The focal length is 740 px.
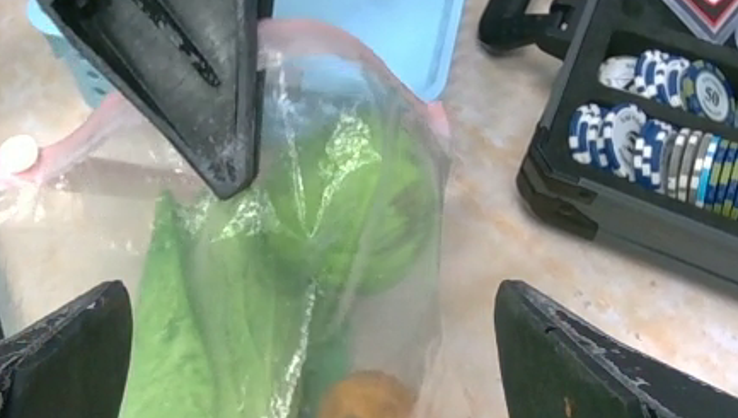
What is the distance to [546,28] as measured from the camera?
41.8cm

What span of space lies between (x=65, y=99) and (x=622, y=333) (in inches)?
13.30

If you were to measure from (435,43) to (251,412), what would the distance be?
296 mm

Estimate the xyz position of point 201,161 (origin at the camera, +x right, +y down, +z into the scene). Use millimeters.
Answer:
(-52, -15, 228)

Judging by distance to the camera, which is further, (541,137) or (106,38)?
(541,137)

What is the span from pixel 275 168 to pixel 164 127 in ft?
0.13

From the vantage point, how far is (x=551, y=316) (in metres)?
0.12

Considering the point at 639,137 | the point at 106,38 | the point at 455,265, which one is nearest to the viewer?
the point at 106,38

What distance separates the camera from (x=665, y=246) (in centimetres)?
36.9

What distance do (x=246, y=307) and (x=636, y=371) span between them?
154 mm

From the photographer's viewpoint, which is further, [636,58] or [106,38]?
[636,58]

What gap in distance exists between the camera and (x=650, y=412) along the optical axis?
8.6 cm

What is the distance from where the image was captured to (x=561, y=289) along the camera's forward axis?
1.269ft

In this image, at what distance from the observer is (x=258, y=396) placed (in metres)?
0.22

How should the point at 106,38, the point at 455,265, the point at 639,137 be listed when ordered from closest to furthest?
the point at 106,38
the point at 639,137
the point at 455,265

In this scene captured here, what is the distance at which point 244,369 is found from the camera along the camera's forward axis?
228 millimetres

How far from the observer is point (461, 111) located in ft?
1.44

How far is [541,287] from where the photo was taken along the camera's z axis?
1.270 ft

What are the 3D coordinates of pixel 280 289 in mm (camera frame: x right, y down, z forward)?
(-29, 26, 237)

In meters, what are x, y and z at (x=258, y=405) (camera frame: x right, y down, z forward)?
(-0.034, 0.059, 0.222)

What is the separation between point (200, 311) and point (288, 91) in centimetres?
7.7

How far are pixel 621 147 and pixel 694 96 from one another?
0.189 feet
